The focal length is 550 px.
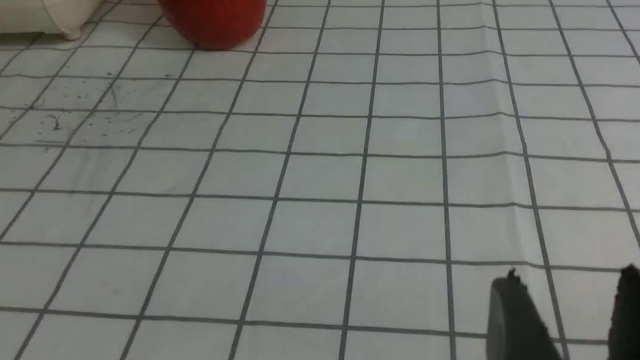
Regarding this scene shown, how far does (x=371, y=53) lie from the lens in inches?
16.92

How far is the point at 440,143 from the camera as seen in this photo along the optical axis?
343 millimetres

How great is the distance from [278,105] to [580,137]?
20.2cm

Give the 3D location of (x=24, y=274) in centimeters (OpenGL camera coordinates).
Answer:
(-15.3, -4.9, -29.7)

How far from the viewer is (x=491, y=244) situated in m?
0.28

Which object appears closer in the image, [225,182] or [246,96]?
[225,182]

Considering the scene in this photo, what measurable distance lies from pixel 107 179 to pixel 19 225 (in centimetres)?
5.3

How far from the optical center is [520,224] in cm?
28.8

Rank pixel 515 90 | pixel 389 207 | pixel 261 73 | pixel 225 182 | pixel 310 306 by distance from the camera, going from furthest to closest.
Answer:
pixel 261 73
pixel 515 90
pixel 225 182
pixel 389 207
pixel 310 306

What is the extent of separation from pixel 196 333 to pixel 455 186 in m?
0.16

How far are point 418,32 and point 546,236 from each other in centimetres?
23.0

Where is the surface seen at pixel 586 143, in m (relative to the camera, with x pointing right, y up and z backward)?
(0.164, 0.022, -0.329)

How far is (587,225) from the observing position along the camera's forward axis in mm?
282

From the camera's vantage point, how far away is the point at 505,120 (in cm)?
35.3

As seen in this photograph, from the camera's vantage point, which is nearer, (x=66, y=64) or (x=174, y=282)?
(x=174, y=282)

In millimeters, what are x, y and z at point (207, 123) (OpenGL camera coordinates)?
(-76, 38, -380)

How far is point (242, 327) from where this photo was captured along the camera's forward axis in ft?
0.85

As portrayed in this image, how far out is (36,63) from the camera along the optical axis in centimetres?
46.0

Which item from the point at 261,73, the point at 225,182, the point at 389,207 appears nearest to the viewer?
the point at 389,207

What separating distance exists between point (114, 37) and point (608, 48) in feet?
1.32

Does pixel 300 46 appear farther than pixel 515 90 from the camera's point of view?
Yes

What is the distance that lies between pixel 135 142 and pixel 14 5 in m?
0.17

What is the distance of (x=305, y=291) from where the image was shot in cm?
27.0
